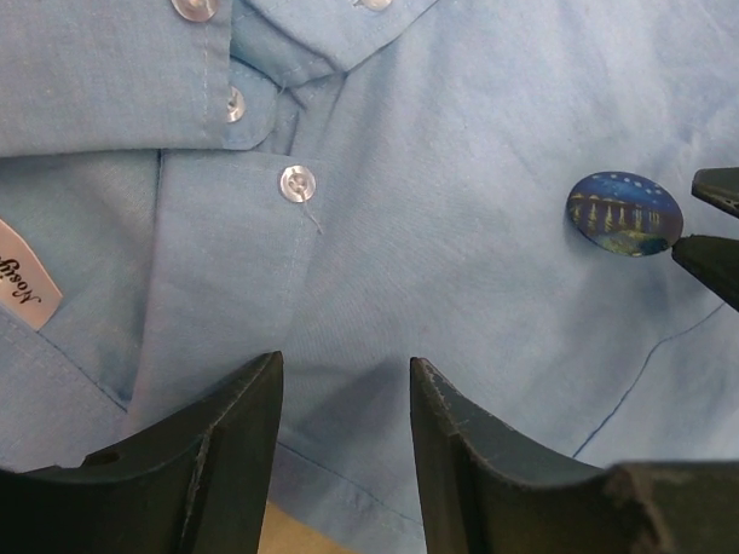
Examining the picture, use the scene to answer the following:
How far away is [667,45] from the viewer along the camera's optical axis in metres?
0.207

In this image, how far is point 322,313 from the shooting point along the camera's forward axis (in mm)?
154

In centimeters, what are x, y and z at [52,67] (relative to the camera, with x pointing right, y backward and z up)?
(-7.6, -11.3, 5.1)

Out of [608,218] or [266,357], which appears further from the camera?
[608,218]

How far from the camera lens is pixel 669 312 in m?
0.211

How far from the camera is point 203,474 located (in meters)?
0.074

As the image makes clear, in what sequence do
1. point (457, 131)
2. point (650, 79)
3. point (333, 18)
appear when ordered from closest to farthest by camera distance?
point (333, 18)
point (457, 131)
point (650, 79)

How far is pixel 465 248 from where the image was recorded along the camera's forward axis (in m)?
0.173

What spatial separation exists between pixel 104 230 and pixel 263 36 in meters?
0.071

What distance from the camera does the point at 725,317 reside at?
0.220 metres

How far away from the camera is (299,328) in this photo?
0.497 feet

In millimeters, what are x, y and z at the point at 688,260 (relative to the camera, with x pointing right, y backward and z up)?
(120, -175, 6)

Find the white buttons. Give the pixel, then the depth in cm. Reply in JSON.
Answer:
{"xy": [298, 183], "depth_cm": 14.9}

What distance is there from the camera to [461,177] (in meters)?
0.171

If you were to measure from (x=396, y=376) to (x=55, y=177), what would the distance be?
0.119 metres

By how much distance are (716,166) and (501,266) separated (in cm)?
12.8

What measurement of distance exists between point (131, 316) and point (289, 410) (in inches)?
2.22

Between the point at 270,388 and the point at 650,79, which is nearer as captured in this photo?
the point at 270,388
